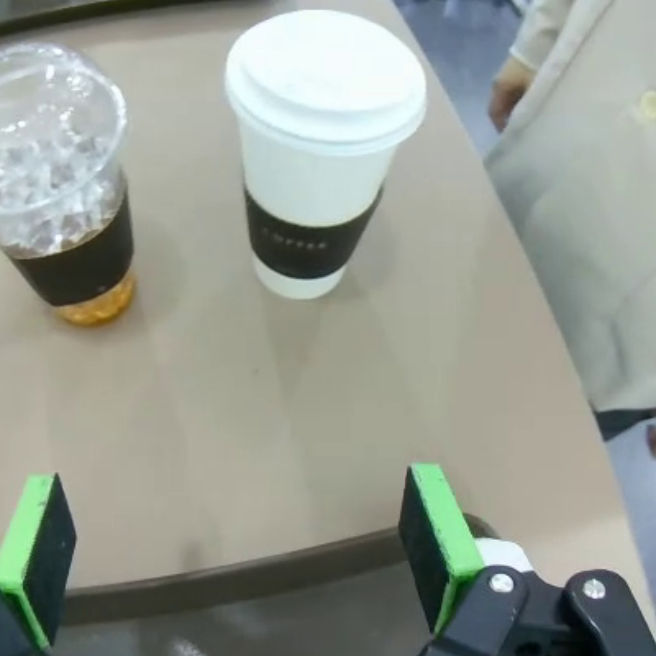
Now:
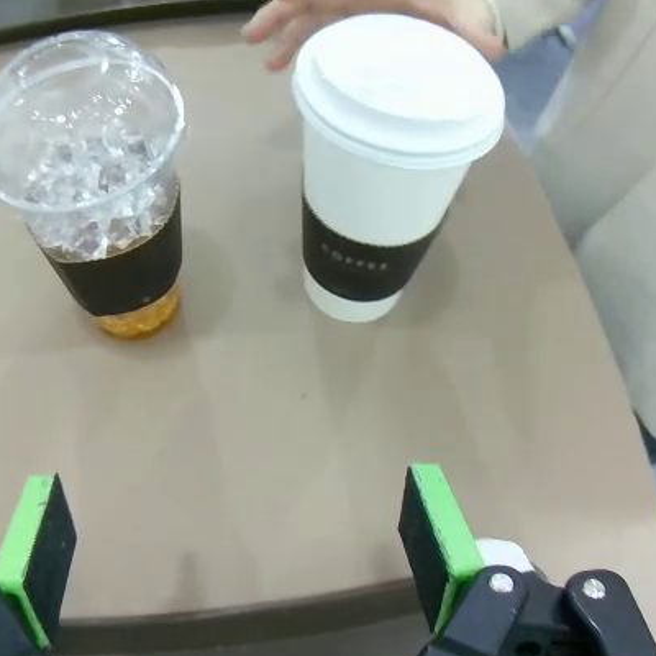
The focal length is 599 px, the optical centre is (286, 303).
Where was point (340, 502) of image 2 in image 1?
[296, 469]
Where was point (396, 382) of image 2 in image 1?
[344, 354]
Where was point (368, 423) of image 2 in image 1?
[319, 394]
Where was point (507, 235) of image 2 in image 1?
[448, 208]
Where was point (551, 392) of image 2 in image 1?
[494, 356]
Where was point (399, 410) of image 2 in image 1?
[348, 380]
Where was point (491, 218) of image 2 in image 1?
[432, 193]
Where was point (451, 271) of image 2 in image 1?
[395, 245]
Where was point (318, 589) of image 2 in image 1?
[280, 552]
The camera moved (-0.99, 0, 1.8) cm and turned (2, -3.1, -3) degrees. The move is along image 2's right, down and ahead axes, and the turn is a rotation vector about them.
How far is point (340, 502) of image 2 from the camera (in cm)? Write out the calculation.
In image 1: (296, 469)
Lens distortion: too large to triangulate
Depth ≈ 28.0 cm
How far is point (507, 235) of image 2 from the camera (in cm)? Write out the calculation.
In image 1: (448, 208)
Lens distortion: too large to triangulate
Depth ≈ 36.0 cm
